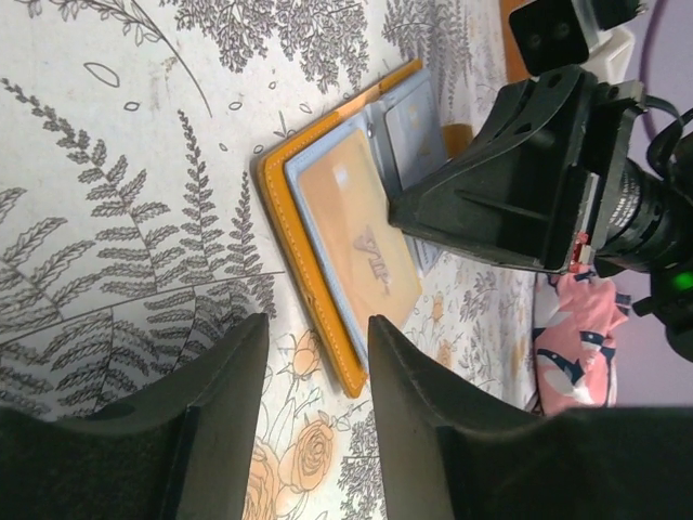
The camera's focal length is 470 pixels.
1. What is the distance between the camera and the gold card at x=364, y=254?
A. 9.4 cm
B. 19.7 cm
C. 41.1 cm
D. 85.8 cm
B. 19.7 cm
2. What's the lateral misalignment of the gold card at x=364, y=254 relative to the jaws?
Right: 1.9 cm
